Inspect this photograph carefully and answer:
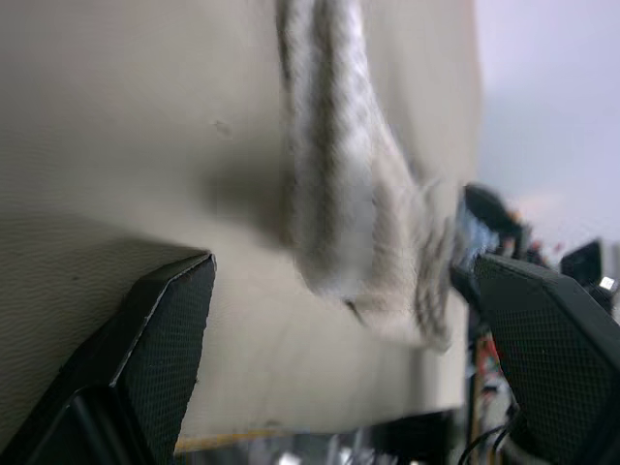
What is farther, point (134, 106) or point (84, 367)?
point (134, 106)

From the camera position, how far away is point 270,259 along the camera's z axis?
0.122 metres

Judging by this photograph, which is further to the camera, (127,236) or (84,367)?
(127,236)

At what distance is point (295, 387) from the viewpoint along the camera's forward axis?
0.481 feet

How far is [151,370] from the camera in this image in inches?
2.53

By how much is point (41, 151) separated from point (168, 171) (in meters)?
0.027

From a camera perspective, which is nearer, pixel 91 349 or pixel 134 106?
pixel 91 349

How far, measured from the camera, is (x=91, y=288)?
75 mm

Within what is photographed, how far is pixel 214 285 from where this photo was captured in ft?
0.338

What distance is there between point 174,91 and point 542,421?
105 millimetres

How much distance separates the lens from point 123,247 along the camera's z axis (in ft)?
0.264

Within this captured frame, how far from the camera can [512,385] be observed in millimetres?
82

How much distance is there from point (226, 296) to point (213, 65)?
0.063 metres

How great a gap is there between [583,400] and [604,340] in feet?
0.034

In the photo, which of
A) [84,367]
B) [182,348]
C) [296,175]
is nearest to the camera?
[84,367]

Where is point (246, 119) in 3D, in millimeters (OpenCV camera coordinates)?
(-20, -33, 109)

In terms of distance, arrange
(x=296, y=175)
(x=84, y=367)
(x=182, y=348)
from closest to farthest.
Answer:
1. (x=84, y=367)
2. (x=182, y=348)
3. (x=296, y=175)

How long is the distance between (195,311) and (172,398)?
2.0 centimetres

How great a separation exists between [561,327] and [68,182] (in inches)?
3.66

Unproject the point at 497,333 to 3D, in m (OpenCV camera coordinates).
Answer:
(0.043, 0.023, 0.089)

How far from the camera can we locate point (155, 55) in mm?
84

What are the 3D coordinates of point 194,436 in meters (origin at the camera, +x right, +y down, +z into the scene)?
(-0.031, 0.051, 0.095)

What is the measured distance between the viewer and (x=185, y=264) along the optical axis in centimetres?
8.9
